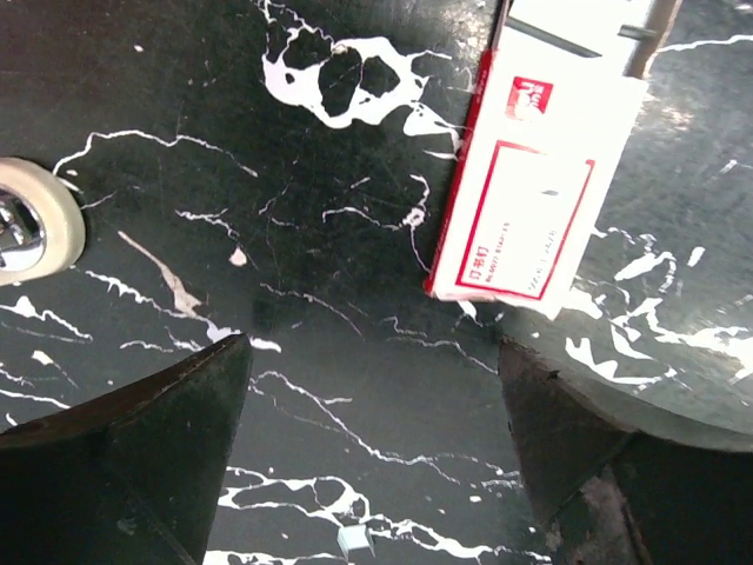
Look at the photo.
Compared with the fingertips, the red-and-white cardboard box @ (560, 88) sits off to the side by 5 centimetres right.
The along-axis distance from the fingertips to the red-and-white cardboard box @ (560, 88) works out to 3 centimetres.
